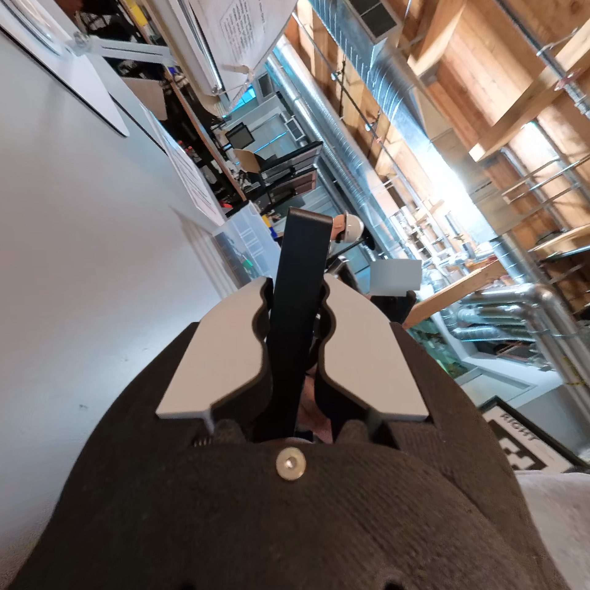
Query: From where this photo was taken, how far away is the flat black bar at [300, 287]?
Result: 11.2 cm from the camera.
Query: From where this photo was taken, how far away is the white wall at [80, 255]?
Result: 15.7 cm from the camera.
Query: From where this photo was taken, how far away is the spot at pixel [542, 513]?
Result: 23.5 cm from the camera.
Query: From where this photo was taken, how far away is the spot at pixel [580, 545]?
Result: 20.8 cm from the camera.
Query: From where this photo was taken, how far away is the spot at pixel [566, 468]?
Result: 62.4 cm from the camera.
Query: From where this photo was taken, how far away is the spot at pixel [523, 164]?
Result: 266.6 cm from the camera.
